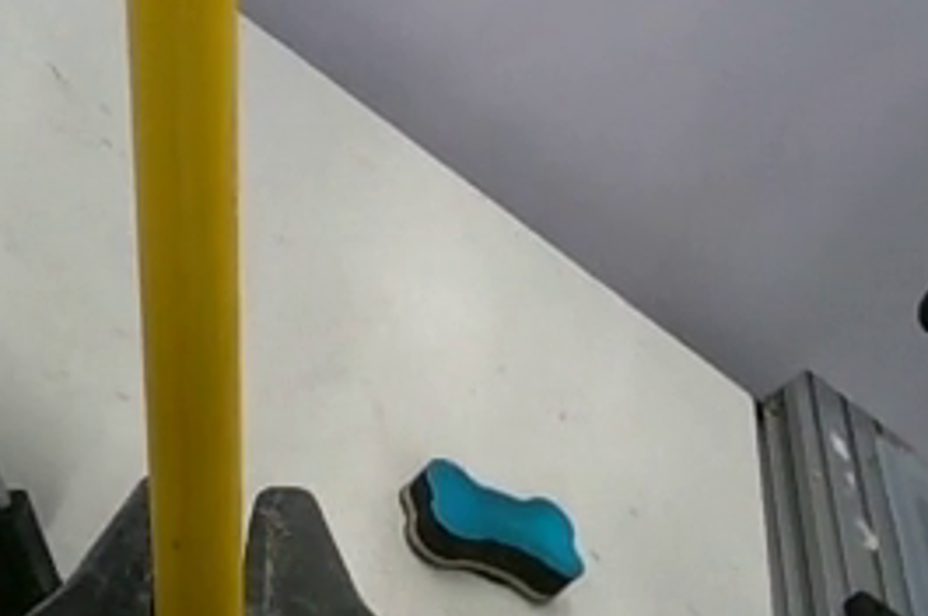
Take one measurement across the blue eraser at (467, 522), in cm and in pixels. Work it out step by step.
True size ≈ 7.9 cm
Opposite edges: (400, 496), (582, 568)
Apparent size = √((582 - 400)² + (568 - 496)²) = 196 px
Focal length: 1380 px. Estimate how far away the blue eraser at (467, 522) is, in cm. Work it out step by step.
Distance from the camera = focal length · true size / apparent size = 1380 · 7.9 / 196 = 55.6 cm
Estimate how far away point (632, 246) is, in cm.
80.7
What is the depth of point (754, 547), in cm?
67.6
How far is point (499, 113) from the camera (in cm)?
78.1
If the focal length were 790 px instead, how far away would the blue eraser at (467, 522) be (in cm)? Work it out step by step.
Distance from the camera = focal length · true size / apparent size = 790 · 7.9 / 196 = 31.8 cm
